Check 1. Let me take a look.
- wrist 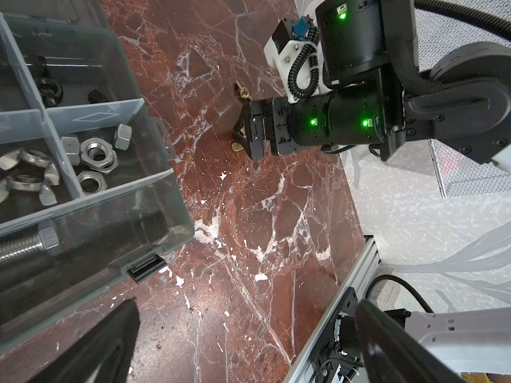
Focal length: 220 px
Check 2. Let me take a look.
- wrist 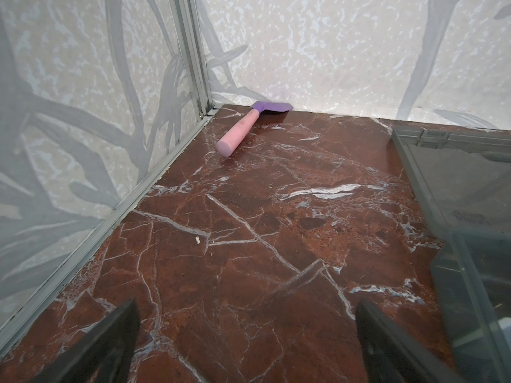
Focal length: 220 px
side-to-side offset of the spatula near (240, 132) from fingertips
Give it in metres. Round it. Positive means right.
-0.01
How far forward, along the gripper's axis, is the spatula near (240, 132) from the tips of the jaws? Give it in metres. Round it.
0.26
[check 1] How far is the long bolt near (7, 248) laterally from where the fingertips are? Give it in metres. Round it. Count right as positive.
-0.17
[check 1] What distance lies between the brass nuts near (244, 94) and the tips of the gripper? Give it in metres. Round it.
0.34
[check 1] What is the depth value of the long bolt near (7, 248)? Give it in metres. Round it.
0.15
